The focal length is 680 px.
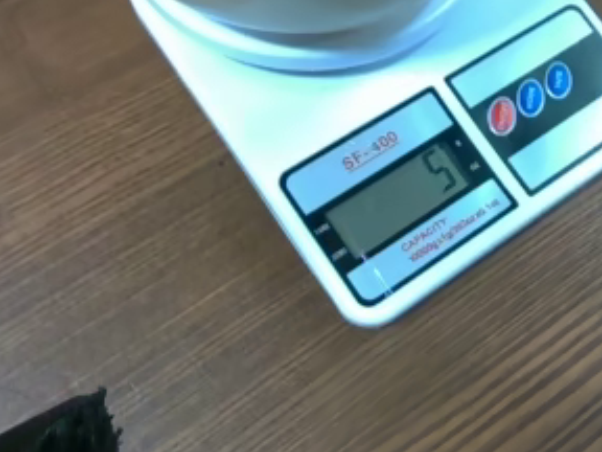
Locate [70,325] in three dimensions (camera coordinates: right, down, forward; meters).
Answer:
(-0.076, 0.034, 0.255)

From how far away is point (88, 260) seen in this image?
262 millimetres

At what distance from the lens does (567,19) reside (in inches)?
10.01

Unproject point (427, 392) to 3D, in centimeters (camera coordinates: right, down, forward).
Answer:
(4.5, 5.8, 23.6)

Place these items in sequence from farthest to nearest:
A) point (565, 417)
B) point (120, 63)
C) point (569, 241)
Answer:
point (120, 63), point (569, 241), point (565, 417)

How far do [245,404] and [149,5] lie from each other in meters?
0.151

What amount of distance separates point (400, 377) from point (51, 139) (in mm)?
158

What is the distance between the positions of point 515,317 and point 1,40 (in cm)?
22.8

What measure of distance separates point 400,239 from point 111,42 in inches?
5.72

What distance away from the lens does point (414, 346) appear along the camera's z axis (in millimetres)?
242

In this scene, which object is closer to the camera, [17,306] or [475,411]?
[475,411]

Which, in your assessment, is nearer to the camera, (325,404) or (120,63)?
(325,404)

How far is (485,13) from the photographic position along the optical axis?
0.256 m

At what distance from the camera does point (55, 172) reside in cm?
27.4

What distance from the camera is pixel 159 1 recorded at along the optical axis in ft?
0.839

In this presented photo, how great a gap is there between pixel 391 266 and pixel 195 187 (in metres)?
0.083

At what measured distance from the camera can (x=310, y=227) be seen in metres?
0.237

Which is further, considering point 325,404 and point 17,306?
point 17,306

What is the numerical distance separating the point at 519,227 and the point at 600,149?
46mm

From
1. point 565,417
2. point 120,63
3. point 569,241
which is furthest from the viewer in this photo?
point 120,63

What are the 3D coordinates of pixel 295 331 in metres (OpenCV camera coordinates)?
(-0.001, 0.037, 0.247)

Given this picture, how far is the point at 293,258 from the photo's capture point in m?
0.256

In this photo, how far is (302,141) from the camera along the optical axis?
245mm
